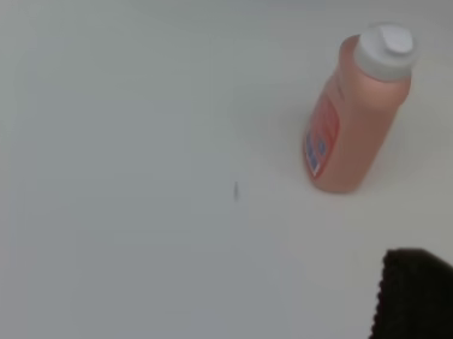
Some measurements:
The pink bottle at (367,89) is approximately 3.8 cm in width.
